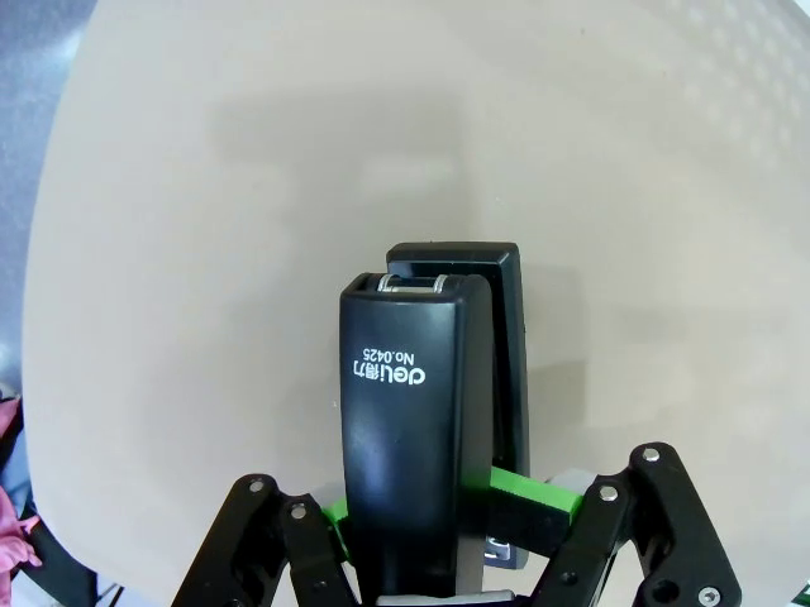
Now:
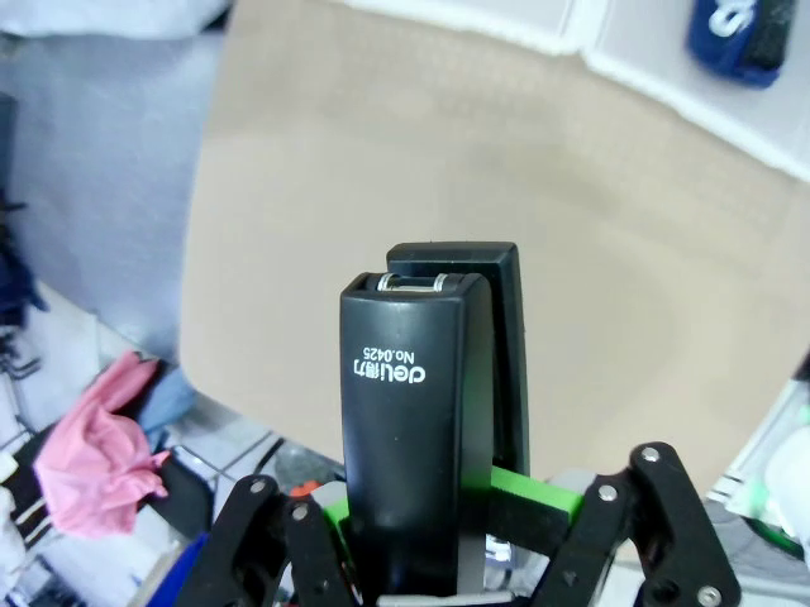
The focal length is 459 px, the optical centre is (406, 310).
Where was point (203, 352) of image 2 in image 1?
[75, 510]
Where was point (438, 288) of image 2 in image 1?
moved
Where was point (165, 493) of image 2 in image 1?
[39, 563]
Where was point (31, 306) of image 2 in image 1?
out of view
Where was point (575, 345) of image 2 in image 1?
[765, 482]
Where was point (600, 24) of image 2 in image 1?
out of view
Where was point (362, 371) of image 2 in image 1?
moved
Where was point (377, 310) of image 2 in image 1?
moved
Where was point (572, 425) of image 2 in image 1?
hidden
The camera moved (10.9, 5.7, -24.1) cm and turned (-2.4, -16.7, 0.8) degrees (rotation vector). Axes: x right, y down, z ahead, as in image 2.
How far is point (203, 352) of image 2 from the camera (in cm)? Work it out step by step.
Match in image 1: (75, 510)
Lens distortion: too large to triangulate
Estimated depth ≈ 47.9 cm
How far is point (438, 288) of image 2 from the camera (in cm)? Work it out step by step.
Match in image 1: it moved, so can't triangulate
Estimated depth ≈ 9.1 cm
